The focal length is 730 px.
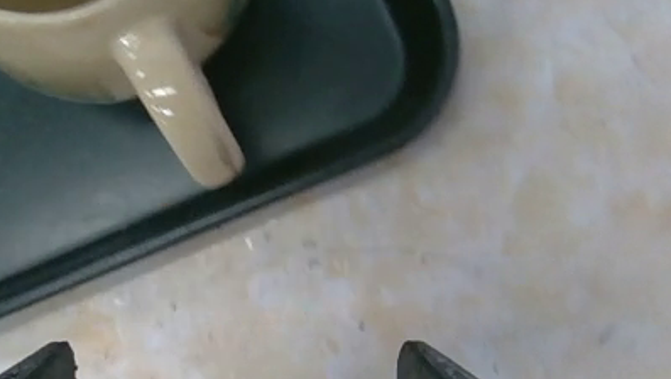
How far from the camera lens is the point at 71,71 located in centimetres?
20.1

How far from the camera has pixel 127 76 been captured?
20.0 centimetres

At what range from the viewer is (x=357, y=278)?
26.5cm

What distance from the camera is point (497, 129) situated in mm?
270

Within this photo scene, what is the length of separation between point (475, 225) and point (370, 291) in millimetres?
44

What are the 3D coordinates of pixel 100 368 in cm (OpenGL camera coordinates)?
(-8.8, -6.7, -26.2)

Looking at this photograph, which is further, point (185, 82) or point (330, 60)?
point (330, 60)

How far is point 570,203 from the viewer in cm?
26.7

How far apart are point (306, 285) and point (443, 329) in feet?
0.17

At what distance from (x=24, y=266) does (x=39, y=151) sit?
4.4 centimetres

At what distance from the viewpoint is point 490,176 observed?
268 millimetres

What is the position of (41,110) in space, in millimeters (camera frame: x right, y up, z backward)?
(-112, 30, -271)

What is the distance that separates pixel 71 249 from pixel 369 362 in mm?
118

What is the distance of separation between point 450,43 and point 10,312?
0.572 feet

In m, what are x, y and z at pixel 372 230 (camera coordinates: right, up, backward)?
(0.013, -0.015, -0.266)

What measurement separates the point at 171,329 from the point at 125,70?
10.7 centimetres

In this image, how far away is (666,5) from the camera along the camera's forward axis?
274 mm

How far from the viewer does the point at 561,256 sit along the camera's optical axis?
0.27m

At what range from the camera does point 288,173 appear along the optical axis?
25.7 centimetres

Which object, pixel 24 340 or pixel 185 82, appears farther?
pixel 24 340

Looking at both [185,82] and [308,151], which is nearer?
[185,82]
